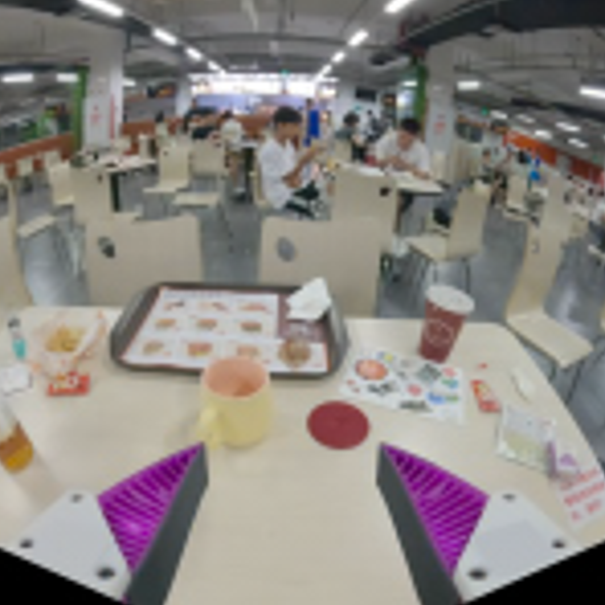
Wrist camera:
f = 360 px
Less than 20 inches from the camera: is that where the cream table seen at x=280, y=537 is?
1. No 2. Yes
2
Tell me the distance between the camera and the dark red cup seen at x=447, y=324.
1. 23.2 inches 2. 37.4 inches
1
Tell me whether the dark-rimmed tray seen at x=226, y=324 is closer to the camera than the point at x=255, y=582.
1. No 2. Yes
1
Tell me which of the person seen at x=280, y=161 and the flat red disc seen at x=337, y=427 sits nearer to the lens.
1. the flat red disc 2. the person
1
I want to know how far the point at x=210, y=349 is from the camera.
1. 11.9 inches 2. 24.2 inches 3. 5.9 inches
2
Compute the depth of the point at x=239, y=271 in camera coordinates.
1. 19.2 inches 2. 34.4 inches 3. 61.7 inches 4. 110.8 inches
4
